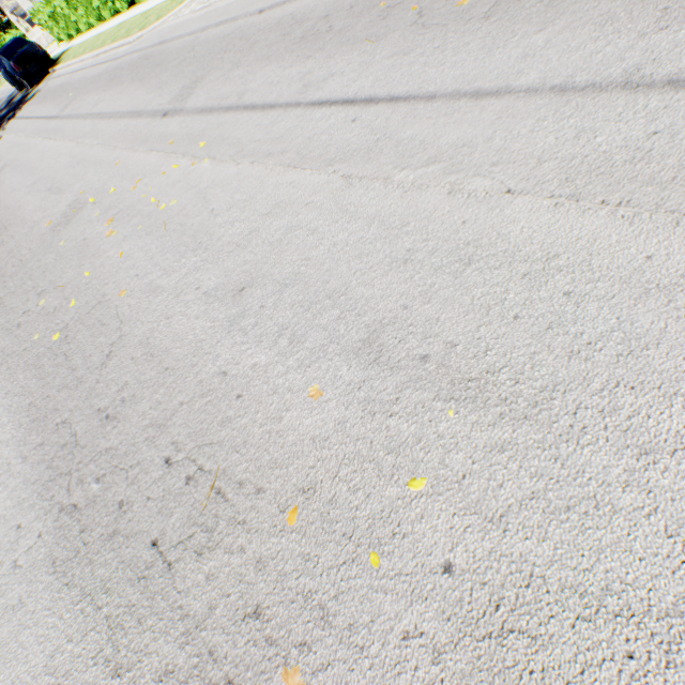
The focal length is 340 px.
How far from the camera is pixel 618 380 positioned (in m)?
1.39

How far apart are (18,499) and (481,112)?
4490 millimetres

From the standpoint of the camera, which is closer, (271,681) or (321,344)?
(271,681)

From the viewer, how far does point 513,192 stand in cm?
204

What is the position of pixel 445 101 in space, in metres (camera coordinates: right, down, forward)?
(0.82, -1.91, 2.72)

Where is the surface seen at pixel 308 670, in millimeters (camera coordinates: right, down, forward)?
(-134, 1306, 1363)

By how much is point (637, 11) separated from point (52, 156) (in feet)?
34.6

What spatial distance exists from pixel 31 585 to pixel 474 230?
3.50 metres

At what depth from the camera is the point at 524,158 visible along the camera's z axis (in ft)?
6.94

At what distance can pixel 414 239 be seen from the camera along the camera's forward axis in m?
2.17

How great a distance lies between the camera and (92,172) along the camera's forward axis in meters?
5.95

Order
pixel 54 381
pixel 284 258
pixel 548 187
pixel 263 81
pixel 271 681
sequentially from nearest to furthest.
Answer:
pixel 271 681, pixel 548 187, pixel 284 258, pixel 54 381, pixel 263 81

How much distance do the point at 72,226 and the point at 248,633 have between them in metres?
5.87

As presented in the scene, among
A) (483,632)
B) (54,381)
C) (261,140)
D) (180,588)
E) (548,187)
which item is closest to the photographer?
(483,632)

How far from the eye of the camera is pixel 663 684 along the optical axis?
100 centimetres

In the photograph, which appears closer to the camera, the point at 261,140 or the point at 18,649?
the point at 18,649

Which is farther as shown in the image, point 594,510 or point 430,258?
point 430,258

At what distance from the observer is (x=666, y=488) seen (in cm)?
119

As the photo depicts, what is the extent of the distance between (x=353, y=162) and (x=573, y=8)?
1.97 m

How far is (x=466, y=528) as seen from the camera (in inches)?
54.0

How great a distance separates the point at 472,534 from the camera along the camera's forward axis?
135 cm

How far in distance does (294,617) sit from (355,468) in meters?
0.66

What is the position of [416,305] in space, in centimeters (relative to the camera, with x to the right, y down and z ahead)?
(42, -21, 194)
